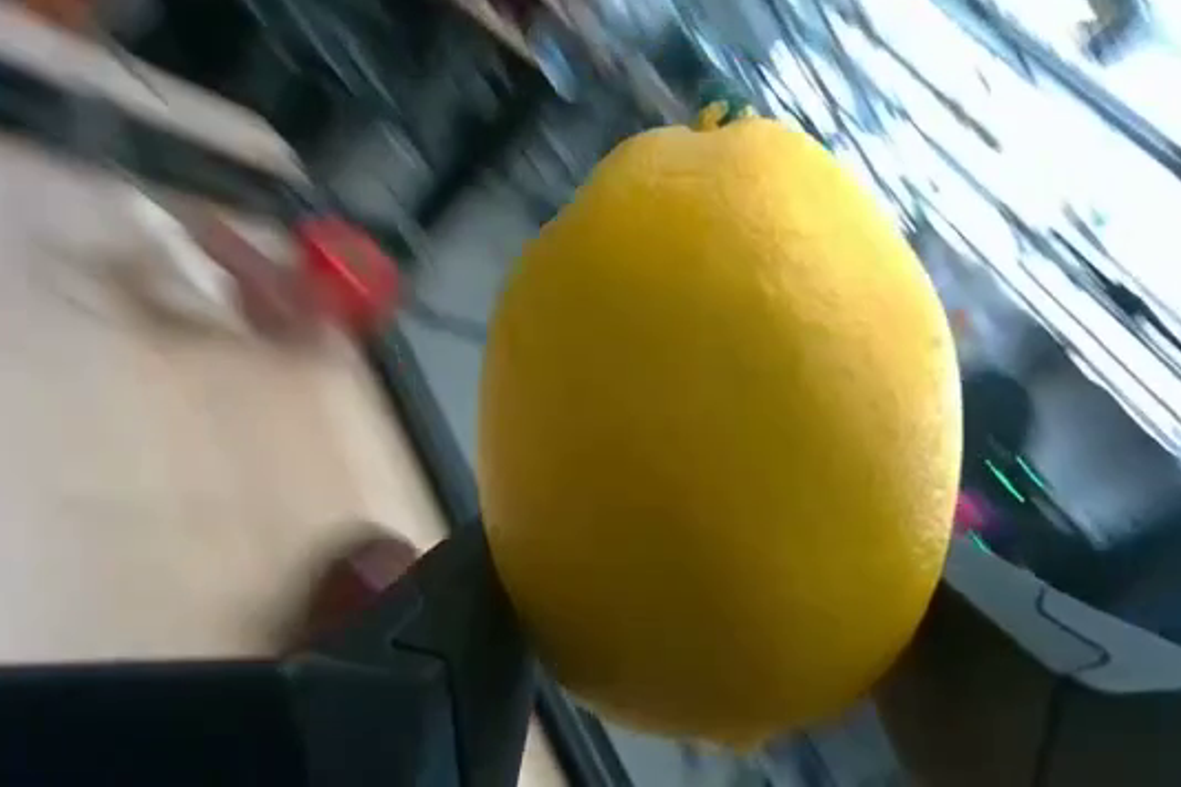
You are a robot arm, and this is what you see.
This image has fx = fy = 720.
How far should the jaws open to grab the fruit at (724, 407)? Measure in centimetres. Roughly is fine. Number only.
5
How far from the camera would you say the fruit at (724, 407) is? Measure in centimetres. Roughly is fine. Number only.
7
